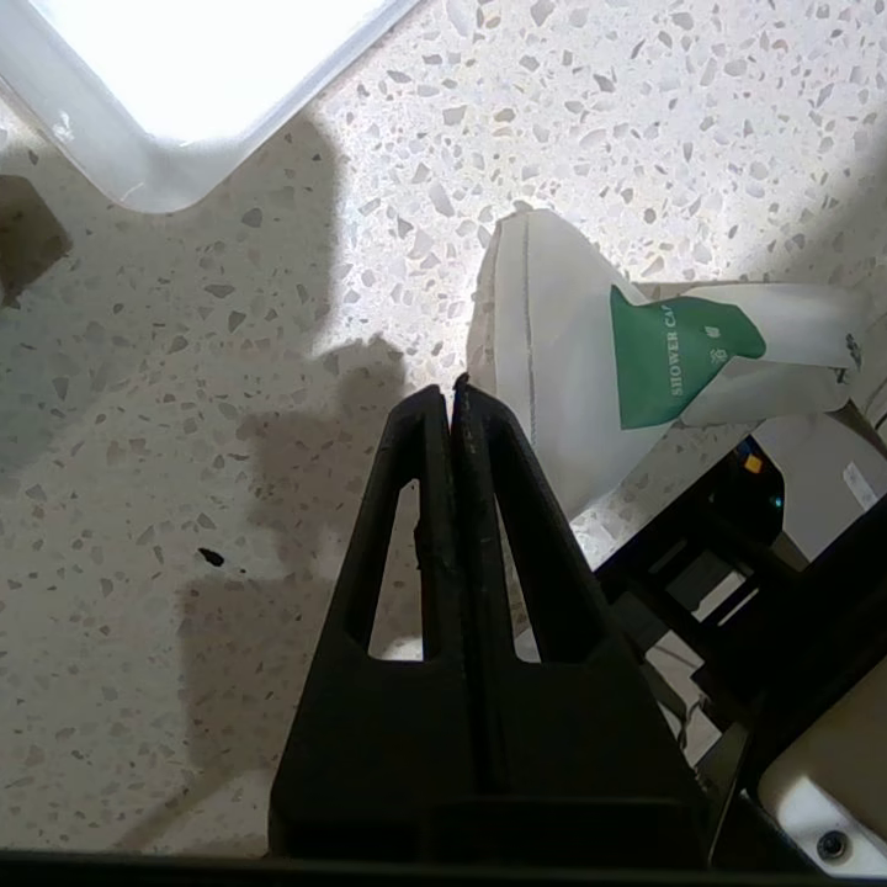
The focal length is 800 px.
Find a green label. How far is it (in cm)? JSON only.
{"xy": [685, 334], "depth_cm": 14.5}
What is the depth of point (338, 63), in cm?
16.2
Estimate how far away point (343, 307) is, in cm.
17.5
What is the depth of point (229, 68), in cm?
16.0
